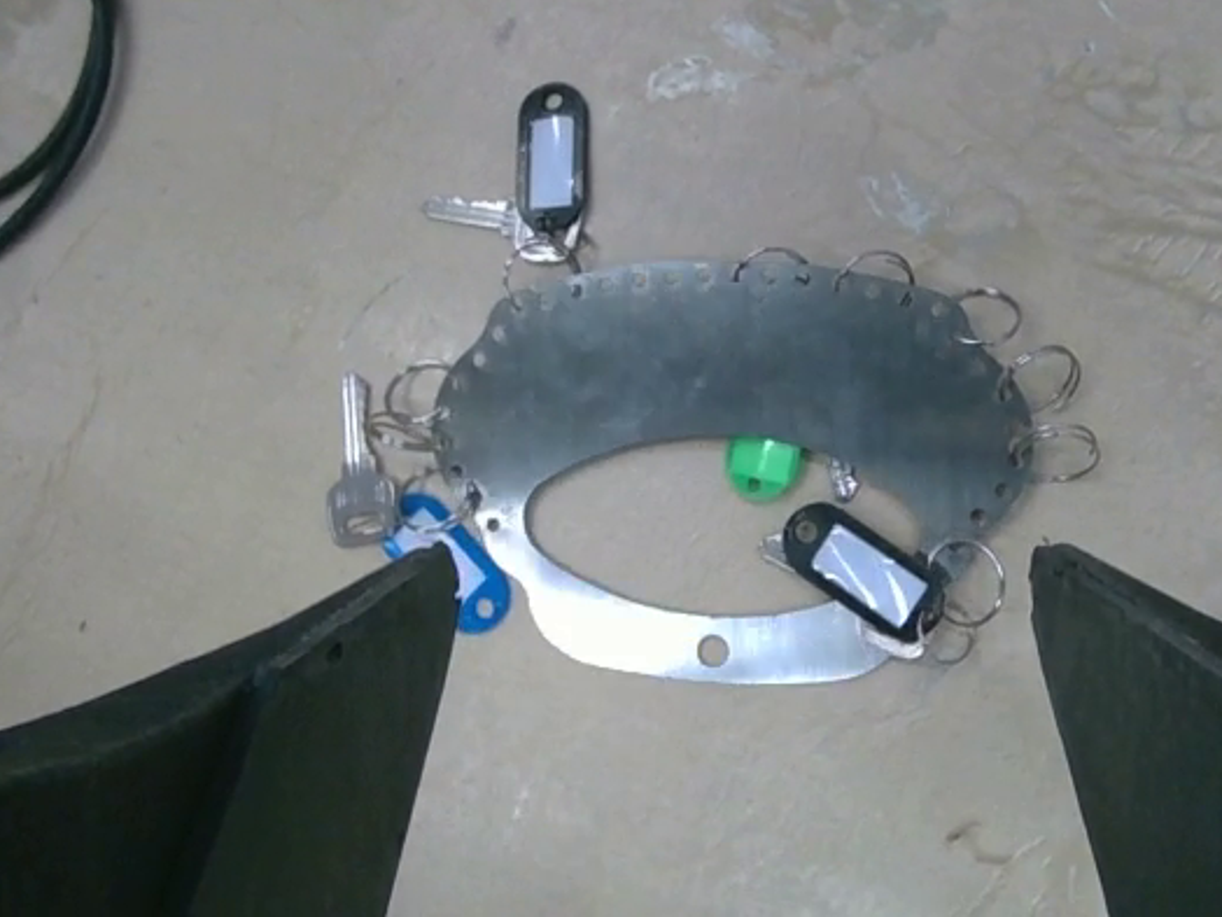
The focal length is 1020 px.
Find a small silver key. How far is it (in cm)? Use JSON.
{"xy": [364, 514], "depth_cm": 30.8}
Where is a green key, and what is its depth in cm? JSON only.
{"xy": [763, 460], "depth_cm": 28.9}
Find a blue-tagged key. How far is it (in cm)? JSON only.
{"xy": [481, 579], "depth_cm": 29.9}
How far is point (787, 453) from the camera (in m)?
0.288
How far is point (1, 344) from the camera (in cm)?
33.7
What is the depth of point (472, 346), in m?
0.303
